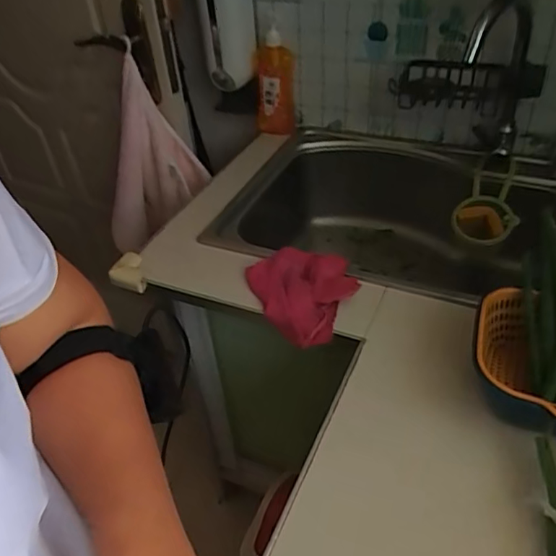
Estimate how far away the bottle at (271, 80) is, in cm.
110.8
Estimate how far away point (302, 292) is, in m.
0.750
